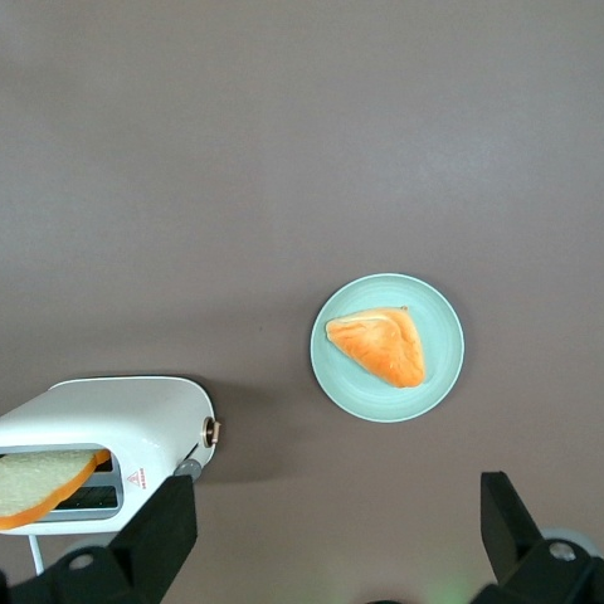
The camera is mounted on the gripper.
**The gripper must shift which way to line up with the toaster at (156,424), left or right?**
Left.

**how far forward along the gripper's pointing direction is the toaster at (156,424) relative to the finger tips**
Approximately 36.0 centimetres.

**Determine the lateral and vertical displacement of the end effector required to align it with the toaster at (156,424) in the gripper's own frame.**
22.9 centimetres to the left and 12.7 centimetres down.

